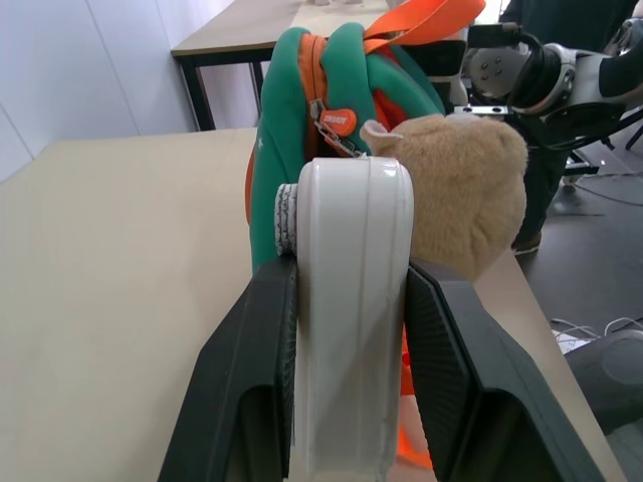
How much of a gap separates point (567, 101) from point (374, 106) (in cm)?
26.3

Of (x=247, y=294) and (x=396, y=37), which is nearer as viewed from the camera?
(x=247, y=294)

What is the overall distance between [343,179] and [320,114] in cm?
9.5

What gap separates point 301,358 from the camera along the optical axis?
0.094 meters

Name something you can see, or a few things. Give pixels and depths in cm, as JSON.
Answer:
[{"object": "white box", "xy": [352, 291], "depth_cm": 8.7}]

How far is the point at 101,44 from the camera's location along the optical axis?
82.9cm

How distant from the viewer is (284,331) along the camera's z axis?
67mm

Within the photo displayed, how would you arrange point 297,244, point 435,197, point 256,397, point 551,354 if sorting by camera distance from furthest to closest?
point 551,354 → point 435,197 → point 297,244 → point 256,397

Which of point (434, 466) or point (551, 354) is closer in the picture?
point (434, 466)

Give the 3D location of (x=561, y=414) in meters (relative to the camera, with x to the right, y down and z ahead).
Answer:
(0.035, 0.025, 0.057)

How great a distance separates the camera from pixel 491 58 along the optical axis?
0.326 m

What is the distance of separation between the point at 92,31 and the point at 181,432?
0.990m

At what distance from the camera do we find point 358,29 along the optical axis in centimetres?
18.0

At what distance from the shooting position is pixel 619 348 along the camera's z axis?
15.81 inches

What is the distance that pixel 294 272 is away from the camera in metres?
0.087

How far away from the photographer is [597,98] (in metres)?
0.330

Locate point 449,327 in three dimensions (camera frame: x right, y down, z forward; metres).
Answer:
(0.022, 0.015, 0.068)

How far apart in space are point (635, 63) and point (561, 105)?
0.182 feet
